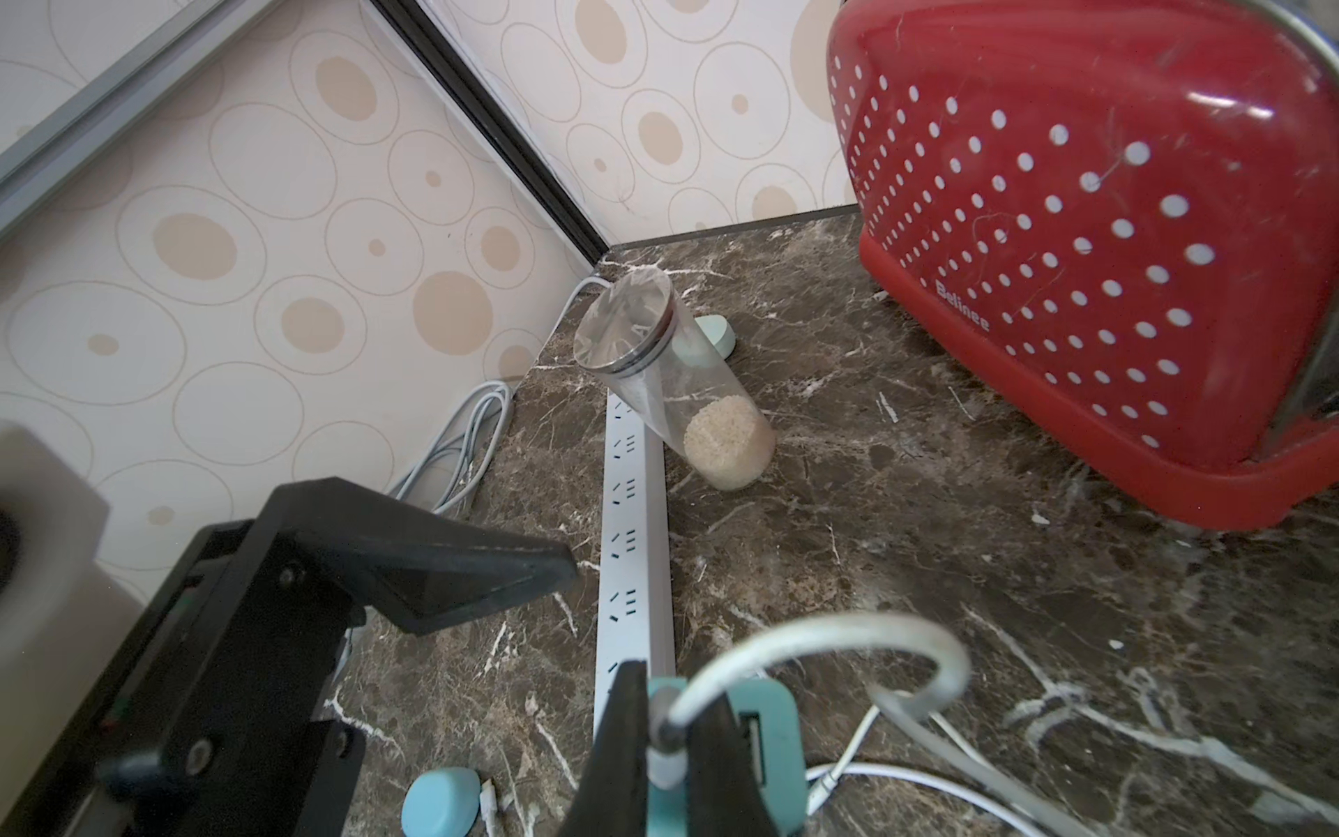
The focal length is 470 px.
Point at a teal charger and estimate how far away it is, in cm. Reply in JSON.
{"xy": [778, 786], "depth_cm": 7.6}
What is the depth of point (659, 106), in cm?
51.4
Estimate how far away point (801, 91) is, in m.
0.436
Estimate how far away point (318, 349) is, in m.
0.537
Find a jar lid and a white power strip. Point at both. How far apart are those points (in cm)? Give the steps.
Jar lid: pixel (630, 315), depth ~ 26.1 cm
White power strip: pixel (634, 632), depth ~ 30.2 cm
Difference in the image plane ~ 18.2 cm
Depth difference = 30.2 - 26.1 = 4.1 cm
Total distance = sqrt(difference in the image plane**2 + depth difference**2) = sqrt(18.2**2 + 4.1**2) = 18.7 cm
